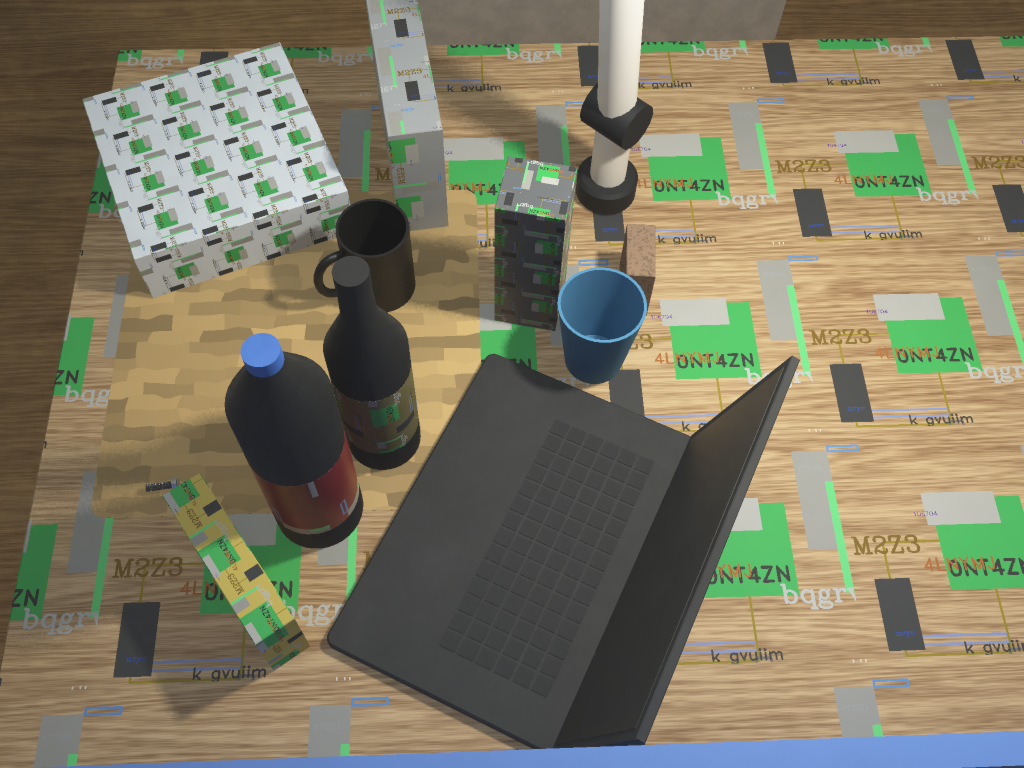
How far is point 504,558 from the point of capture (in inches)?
40.93

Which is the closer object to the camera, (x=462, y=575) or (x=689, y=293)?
(x=462, y=575)

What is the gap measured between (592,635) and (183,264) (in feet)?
1.941

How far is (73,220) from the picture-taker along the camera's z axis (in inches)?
89.48

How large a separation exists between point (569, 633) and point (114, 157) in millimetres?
723

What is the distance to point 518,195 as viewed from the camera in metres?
1.017

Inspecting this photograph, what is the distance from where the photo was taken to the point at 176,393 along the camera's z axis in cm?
113.5

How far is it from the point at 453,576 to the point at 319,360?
290 millimetres

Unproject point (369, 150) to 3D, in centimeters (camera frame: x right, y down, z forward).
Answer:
(-17.4, -28.5, 130.1)

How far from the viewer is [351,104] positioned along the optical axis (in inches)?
52.60

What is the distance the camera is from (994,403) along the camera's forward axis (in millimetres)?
1144

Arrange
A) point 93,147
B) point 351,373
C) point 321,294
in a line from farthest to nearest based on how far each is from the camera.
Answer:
1. point 93,147
2. point 321,294
3. point 351,373

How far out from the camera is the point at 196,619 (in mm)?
1018

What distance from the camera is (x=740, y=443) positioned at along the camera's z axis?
915mm

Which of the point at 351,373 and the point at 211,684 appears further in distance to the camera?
the point at 211,684

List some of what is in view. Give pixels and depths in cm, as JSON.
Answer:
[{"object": "box", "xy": [640, 257], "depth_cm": 113.5}]

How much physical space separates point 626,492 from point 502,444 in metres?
0.136

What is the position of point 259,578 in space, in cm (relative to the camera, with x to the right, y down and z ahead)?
(-22.3, 17.2, 94.4)
